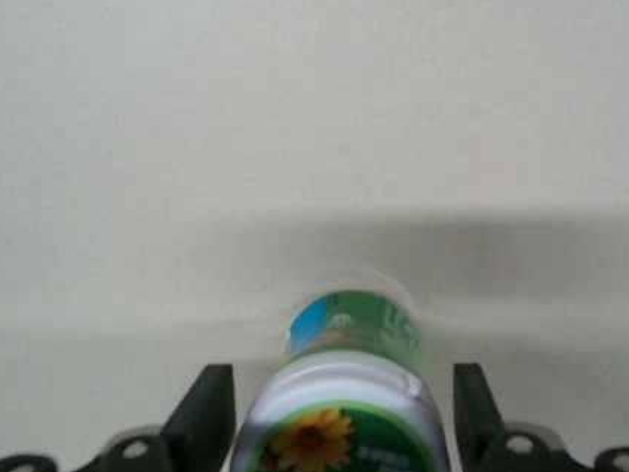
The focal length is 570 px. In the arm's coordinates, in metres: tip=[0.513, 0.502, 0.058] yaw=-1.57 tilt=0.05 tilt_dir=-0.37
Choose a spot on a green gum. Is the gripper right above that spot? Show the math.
Green gum: pixel (340, 425)
Where the gripper would land: (344, 382)
Error right in the image ≈ 0.000 m
Error up in the image ≈ -0.001 m
Image right, in the arm's axes = (cos(yaw), sin(yaw)) = (cos(-1.57), sin(-1.57)) = (0.001, -1.000)
Image up, in the arm's axes = (-sin(yaw), cos(yaw)) = (1.000, 0.001)
Move = error right × image right + error up × image up = 0.000 × (0.001, -1.000) + (-0.001) × (1.000, 0.001) = (-0.001, 0.000) m
Goal = tip + move = (0.513, 0.502) + (-0.001, 0.000) = (0.512, 0.502) m
Length of the move = √((-0.001)² + 0.000²) = 0.001 m
Lined up (within 0.02 m)? 0.001 < 0.02, so yes
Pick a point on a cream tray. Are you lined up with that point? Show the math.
Cream tray: pixel (122, 126)
Where the gripper would land: (344, 382)
Error right in the image ≈ -0.084 m
Error up in the image ≈ 0.073 m
Image right, in the arm's axes = (cos(yaw), sin(yaw)) = (cos(-1.57), sin(-1.57)) = (0.001, -1.000)
Image up, in the arm's axes = (-sin(yaw), cos(yaw)) = (1.000, 0.001)
Move = error right × image right + error up × image up = -0.084 × (0.001, -1.000) + 0.073 × (1.000, 0.001) = (0.073, 0.084) m
Goal = tip + move = (0.513, 0.502) + (0.073, 0.084) = (0.586, 0.586) m
Length of the move = √(0.073² + 0.084²) = 0.111 m
Lined up (within 0.02 m)? 0.111 ≥ 0.02, so no
